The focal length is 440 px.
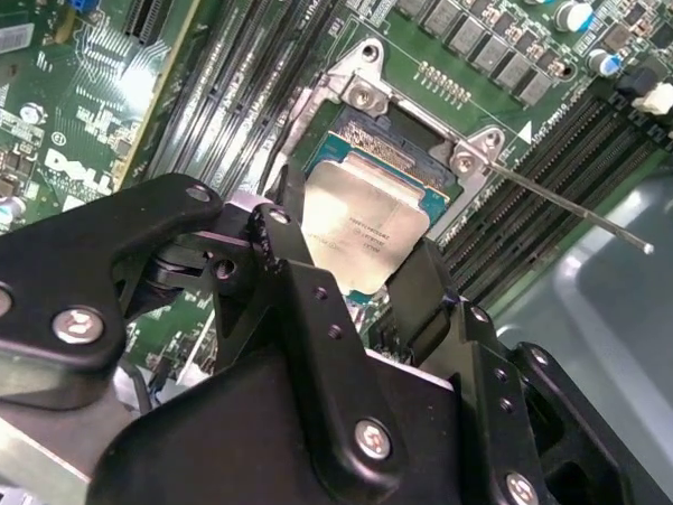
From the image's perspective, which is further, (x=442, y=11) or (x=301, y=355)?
(x=442, y=11)

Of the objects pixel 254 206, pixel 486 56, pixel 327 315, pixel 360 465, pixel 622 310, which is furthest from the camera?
pixel 622 310

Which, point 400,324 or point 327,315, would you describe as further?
point 400,324

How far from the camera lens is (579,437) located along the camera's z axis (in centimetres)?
9.5

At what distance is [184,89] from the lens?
0.503 ft

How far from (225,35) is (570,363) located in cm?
17.4

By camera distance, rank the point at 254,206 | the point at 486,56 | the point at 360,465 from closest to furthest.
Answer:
the point at 360,465
the point at 254,206
the point at 486,56

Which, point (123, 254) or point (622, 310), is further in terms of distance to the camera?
point (622, 310)

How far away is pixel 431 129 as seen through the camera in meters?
0.157

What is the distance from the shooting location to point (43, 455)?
0.054 meters

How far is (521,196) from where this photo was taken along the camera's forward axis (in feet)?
0.595

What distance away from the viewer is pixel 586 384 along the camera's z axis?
163mm

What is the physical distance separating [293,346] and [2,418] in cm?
4.1

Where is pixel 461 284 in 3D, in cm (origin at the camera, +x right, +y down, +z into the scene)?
(5.7, 1.5, 20.4)

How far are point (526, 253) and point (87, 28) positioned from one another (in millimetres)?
190

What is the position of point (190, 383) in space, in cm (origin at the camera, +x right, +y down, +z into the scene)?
(-7.9, 7.1, 23.8)

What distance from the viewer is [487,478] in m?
0.068

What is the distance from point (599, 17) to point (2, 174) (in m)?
0.228

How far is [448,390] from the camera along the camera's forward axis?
0.092 m

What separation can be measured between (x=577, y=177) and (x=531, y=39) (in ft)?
0.187

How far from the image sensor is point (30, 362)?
0.053m

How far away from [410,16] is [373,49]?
1.6cm

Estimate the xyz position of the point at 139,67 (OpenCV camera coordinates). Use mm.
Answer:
(-69, -65, 153)
